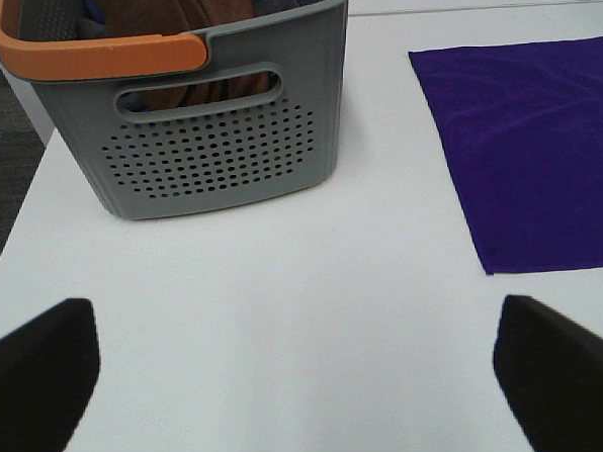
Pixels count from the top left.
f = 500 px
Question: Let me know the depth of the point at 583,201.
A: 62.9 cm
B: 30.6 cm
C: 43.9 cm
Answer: C

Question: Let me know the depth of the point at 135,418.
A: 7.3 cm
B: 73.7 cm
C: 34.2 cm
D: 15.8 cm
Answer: C

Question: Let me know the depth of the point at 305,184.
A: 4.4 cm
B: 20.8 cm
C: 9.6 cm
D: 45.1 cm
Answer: D

